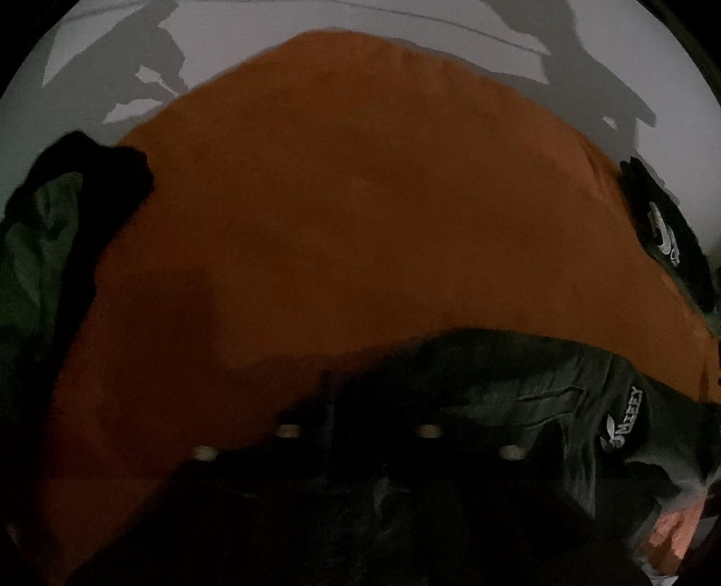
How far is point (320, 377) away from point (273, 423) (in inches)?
1.67

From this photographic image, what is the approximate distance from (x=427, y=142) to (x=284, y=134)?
16.5 centimetres

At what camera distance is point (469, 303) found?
0.666 ft

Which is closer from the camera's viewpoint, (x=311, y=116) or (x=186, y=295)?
(x=186, y=295)

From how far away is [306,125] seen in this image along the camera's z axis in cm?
27.4

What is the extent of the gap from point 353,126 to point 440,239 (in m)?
0.18

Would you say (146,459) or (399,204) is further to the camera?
(399,204)

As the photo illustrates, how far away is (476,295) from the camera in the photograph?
8.12 inches

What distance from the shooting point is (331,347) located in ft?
0.58

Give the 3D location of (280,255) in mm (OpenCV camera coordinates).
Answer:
(-60, -36, 206)

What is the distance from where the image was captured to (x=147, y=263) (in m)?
0.18

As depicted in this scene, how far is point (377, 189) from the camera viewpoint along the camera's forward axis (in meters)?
0.24

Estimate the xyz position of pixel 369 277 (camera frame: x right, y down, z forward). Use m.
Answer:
(0.008, -0.018, 0.205)

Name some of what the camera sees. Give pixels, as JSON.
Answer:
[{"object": "pale wall", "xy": [405, 17]}, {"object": "small white logo", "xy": [613, 433]}]

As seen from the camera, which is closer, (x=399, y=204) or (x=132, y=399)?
(x=132, y=399)

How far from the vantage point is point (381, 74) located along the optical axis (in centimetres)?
35.3

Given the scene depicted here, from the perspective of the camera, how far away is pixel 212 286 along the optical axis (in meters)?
0.18

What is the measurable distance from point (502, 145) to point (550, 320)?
0.833 ft
